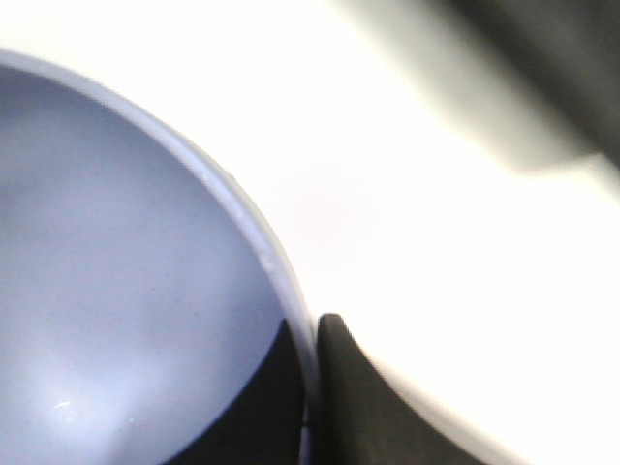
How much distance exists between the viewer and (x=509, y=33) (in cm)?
21.9

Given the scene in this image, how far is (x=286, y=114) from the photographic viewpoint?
0.33 metres

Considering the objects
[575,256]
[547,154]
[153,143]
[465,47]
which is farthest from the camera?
[575,256]

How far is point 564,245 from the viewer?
1.211 feet

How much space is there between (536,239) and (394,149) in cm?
13.6

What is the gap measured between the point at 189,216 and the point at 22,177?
0.157ft

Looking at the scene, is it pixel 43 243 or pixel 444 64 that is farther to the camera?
pixel 444 64

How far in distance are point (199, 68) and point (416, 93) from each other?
14.6 centimetres

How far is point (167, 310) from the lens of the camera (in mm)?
144

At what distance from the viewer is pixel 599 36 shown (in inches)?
8.78

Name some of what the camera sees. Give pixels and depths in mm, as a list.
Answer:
- bowl (116, 291): 145 mm

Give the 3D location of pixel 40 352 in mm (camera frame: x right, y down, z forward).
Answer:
(-84, 40, 146)

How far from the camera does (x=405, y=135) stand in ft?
1.07

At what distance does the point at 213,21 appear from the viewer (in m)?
0.30

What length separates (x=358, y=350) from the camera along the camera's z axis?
94mm

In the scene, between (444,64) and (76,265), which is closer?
(76,265)

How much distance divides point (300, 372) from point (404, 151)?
0.27 metres

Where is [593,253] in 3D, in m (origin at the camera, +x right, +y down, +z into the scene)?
(0.216, 0.024, 0.370)
